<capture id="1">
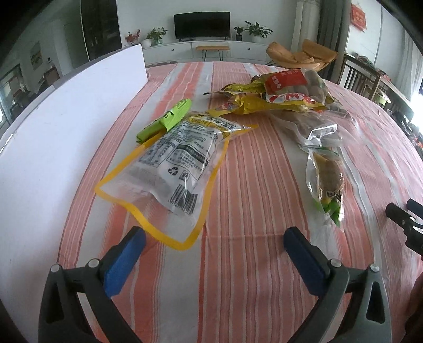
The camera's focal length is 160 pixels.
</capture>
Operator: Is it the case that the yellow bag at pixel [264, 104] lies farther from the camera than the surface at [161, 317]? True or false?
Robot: True
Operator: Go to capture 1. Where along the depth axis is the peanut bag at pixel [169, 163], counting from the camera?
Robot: 0.121 meters
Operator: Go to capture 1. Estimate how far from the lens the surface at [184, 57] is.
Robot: 2.055 meters
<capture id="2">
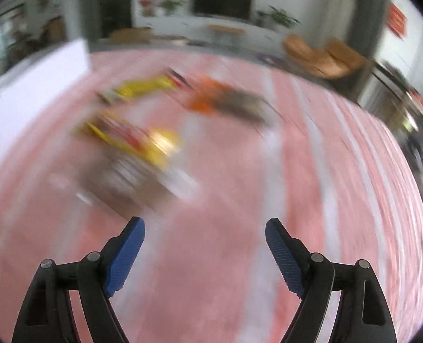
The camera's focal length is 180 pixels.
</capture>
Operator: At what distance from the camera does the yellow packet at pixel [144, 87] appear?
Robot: 0.272 meters
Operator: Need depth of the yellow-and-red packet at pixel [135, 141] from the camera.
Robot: 0.182 meters
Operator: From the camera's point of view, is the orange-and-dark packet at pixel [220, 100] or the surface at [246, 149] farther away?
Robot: The orange-and-dark packet at pixel [220, 100]
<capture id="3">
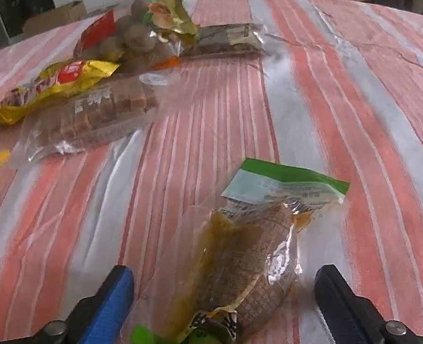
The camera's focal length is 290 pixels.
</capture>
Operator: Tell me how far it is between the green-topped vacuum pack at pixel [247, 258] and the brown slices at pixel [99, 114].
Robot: 0.144 meters
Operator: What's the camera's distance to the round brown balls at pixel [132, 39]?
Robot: 0.225 meters
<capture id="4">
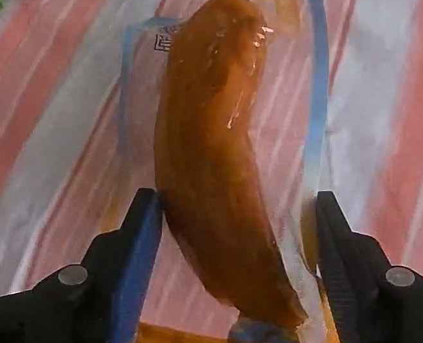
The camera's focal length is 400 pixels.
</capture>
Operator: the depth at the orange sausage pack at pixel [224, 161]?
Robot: 0.104 meters
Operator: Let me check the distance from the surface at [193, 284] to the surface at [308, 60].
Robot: 0.077 meters
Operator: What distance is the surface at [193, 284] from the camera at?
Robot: 0.109 meters
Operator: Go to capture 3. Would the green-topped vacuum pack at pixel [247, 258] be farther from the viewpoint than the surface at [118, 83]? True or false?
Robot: False
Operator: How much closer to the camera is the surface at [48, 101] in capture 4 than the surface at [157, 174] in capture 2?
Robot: 0.054 meters
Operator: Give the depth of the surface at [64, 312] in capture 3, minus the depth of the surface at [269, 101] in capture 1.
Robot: -0.053 meters
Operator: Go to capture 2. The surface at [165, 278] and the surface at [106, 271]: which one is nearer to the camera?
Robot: The surface at [106, 271]
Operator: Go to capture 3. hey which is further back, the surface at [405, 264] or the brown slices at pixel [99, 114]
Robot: The brown slices at pixel [99, 114]
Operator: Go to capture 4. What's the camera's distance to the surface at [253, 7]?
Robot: 0.117 meters
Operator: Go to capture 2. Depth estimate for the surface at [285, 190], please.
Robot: 0.196 meters
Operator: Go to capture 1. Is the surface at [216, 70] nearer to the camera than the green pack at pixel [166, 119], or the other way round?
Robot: The green pack at pixel [166, 119]
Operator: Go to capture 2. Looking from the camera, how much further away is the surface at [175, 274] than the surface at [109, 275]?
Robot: 0.074 meters
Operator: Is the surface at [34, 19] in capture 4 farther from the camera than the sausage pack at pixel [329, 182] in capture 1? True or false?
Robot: True
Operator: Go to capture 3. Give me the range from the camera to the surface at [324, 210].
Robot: 0.139 meters
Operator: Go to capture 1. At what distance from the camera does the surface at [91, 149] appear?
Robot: 0.159 meters
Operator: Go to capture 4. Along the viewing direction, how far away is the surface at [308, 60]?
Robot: 0.120 meters
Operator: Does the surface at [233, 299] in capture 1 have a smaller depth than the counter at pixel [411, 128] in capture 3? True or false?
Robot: True
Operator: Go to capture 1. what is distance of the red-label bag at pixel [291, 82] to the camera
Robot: 0.195 meters
